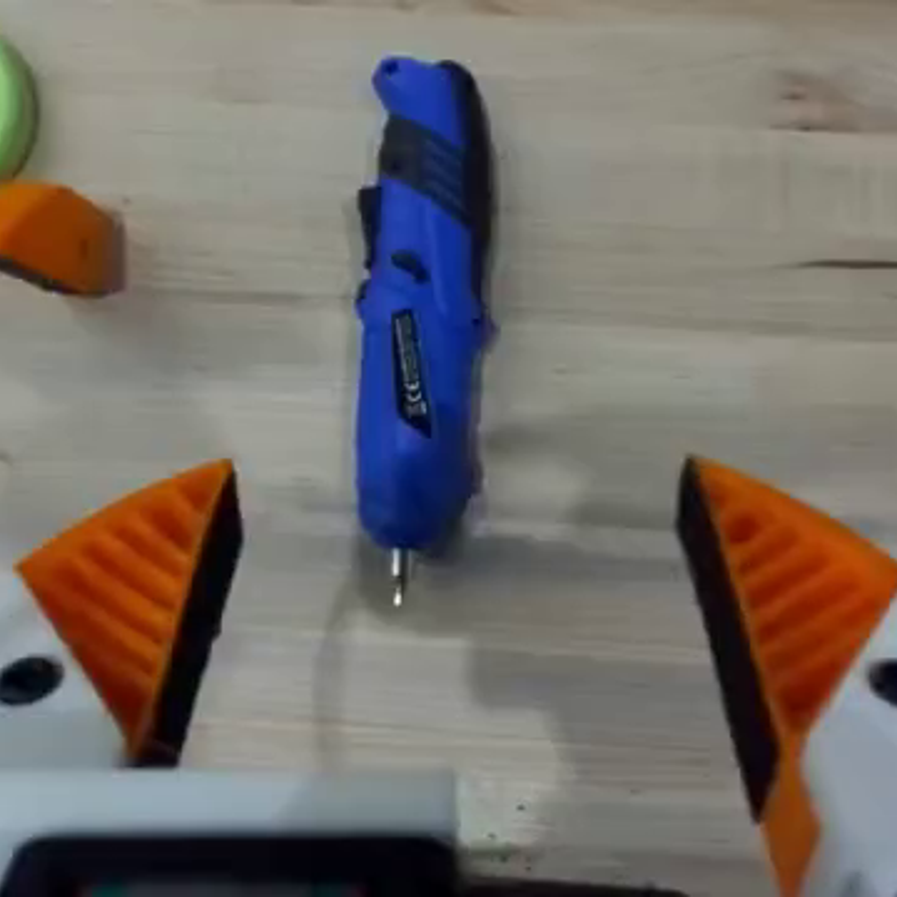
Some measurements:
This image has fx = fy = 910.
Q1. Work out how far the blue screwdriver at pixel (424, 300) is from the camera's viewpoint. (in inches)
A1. 14.3 in

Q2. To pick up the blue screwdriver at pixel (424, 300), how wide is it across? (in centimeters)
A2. 5.3 cm

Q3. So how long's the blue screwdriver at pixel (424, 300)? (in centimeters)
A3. 20.0 cm

